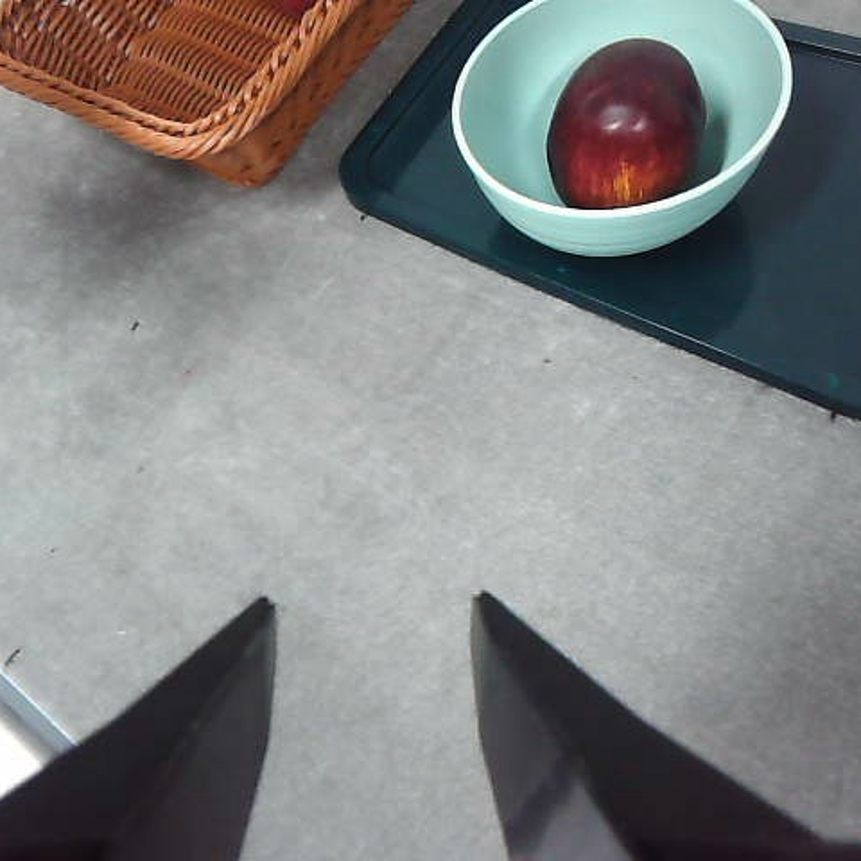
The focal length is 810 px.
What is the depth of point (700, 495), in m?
0.29
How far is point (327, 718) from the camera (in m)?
0.29
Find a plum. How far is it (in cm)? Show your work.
Location: (628, 124)
Edges: (551, 124), (702, 124)
Apparent span = 702 − 551 = 151 px
Real span ≈ 5.4 cm
Depth = focal length × real span ÷ apparent span = 810 × 5.4 ÷ 151 = 29.0 cm
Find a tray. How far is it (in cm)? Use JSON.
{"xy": [824, 271], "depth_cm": 30.8}
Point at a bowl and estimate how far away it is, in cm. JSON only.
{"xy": [499, 97], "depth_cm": 34.0}
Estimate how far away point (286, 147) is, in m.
0.40
